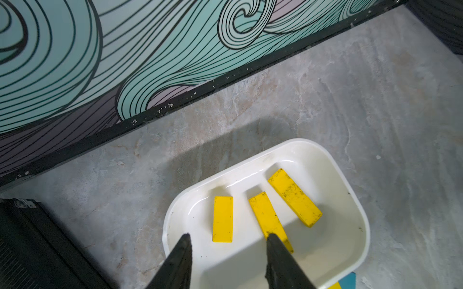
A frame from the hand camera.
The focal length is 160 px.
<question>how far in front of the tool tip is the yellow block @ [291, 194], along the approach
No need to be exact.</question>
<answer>5 in</answer>
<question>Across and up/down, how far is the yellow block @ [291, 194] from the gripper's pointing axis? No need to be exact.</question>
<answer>4 in right / 4 in down</answer>
